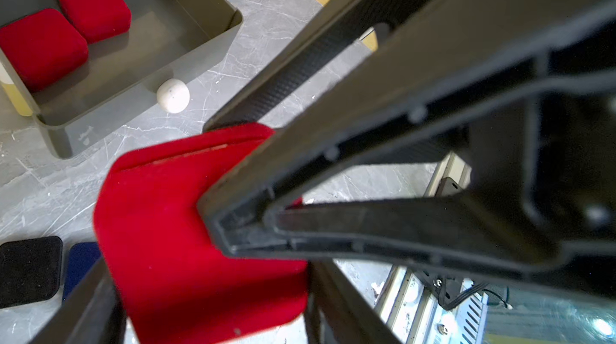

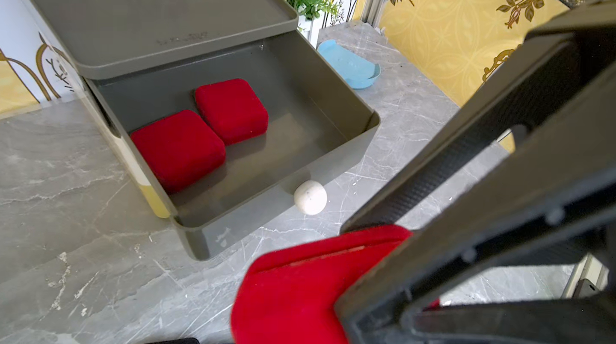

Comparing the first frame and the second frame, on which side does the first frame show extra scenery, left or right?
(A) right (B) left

A

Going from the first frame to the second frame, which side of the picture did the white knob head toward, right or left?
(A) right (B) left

A

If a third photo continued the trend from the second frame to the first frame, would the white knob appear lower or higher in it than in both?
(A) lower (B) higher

B

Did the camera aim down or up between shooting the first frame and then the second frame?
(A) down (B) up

B

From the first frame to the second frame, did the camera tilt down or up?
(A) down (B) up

B

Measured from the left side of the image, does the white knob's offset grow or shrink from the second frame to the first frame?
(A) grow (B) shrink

B

